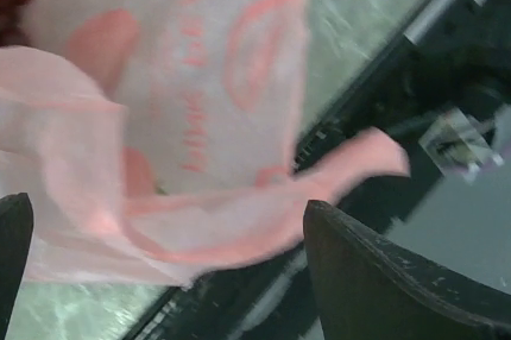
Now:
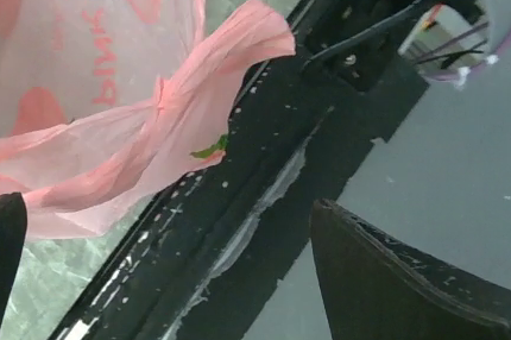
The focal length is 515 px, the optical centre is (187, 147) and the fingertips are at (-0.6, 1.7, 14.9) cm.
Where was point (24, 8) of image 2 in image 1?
[123, 78]
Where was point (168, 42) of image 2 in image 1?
[261, 129]
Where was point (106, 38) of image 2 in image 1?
[200, 116]
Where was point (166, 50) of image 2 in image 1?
[258, 136]
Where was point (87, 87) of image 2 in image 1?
[176, 154]
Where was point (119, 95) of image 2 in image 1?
[206, 166]
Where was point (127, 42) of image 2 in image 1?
[221, 123]
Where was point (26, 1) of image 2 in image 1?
[126, 72]
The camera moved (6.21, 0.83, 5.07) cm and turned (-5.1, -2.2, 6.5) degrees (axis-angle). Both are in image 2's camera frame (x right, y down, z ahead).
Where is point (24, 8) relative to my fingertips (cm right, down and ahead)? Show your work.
Match in image 1: (123, 78)
Lens distortion: small
Without the rotation = (123, 78) rotated by (5.1, 2.2, -6.5) degrees = (132, 38)
Disparity in x = 132 - 24 = 108 px
Pixels from centre = 132 - 187 = -55 px
Depth = (focal length × move right - pixels from centre × move ahead) / disparity = (515 × 6.21 - (-55) × 5.07) / 108 = (3198.15 - (-278.85)) / 108 = 3477 / 108 = 32.2 cm
Right of the camera = (x - centre x) × depth / focal length = (24 - 187) × 32.2 / 515 = -10.2 cm
Down from the camera = (y - centre y) × depth / focal length = (8 - 147) × 32.2 / 515 = -8.7 cm
Offset = (right, down, depth) - fingertips = (-10.2, -8.7, 32.2) - (-0.6, 1.7, 14.9) = (-9.6, -10.4, 17.3) cm
If I closed now, would that point be between the fingertips? no
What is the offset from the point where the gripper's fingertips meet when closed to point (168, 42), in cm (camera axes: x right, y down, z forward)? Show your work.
Match in image 1: (261, 129)
Lens distortion: small
Without the rotation = (261, 129) rotated by (5.1, 2.2, -6.5) degrees = (277, 73)
Disparity in x = 277 - 168 = 109 px
Pixels from centre = 277 - 187 = 90 px
Depth = (focal length × move right - pixels from centre × move ahead) / disparity = (515 × 6.21 - 90 × 5.07) / 109 = (3198.15 - 456.3) / 109 = 2741.85 / 109 = 25.2 cm
Right of the camera = (x - centre x) × depth / focal length = (168 - 187) × 25.2 / 515 = -0.9 cm
Down from the camera = (y - centre y) × depth / focal length = (42 - 147) × 25.2 / 515 = -5.1 cm
Offset = (right, down, depth) - fingertips = (-0.9, -5.1, 25.2) - (-0.6, 1.7, 14.9) = (-0.3, -6.8, 10.3) cm
If I closed now, would that point be between the fingertips? no
